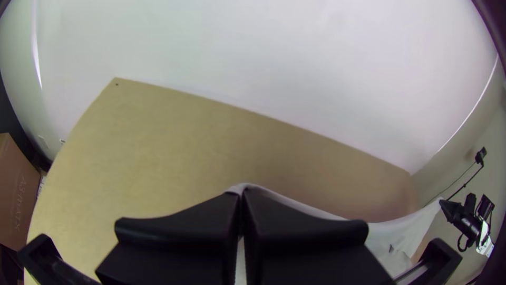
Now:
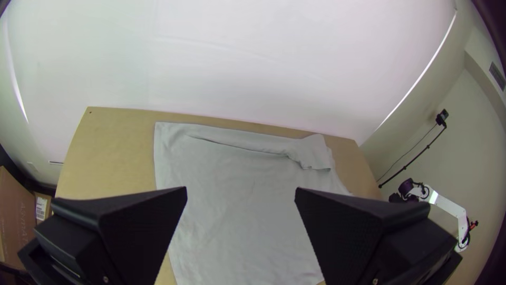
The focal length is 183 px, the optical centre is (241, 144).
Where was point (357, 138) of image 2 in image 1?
[409, 168]
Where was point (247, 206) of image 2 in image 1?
hidden
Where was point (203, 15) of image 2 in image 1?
out of view
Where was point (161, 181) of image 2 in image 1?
hidden
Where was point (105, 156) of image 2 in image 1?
[125, 148]
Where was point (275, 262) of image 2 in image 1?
out of view
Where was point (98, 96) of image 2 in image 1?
[130, 65]
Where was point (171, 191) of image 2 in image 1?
on the gripper
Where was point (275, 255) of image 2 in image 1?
out of view
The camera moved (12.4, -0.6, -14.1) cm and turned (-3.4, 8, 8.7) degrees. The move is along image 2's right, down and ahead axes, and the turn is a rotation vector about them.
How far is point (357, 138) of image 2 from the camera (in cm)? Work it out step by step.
In image 1: (409, 168)
Lens distortion: too large to triangulate
Depth ≈ 94.1 cm
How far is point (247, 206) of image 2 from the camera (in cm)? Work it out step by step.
In image 1: hidden, so can't triangulate
Depth ≈ 43.3 cm
